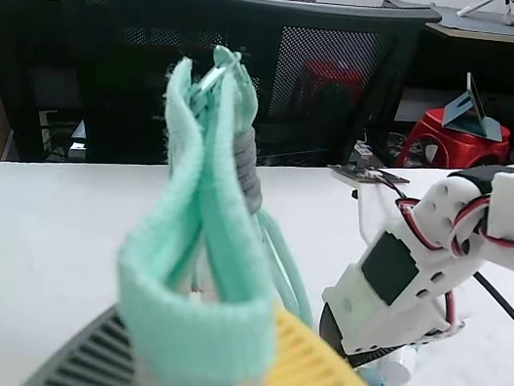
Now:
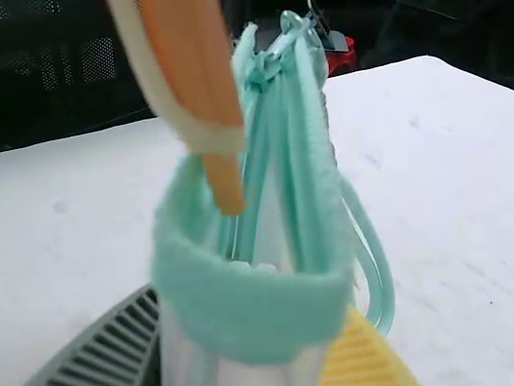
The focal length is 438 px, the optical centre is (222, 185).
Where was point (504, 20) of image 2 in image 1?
out of view
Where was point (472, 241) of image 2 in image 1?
out of view
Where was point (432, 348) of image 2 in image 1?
out of view
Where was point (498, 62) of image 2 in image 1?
out of view
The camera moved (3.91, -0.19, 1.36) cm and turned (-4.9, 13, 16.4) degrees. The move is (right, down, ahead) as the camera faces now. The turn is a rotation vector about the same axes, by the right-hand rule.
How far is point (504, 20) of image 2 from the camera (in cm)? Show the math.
In image 1: out of view, so can't triangulate
Depth ≈ 117.9 cm
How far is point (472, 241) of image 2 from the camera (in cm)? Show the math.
In image 1: out of view, so can't triangulate
Depth ≈ 38.3 cm
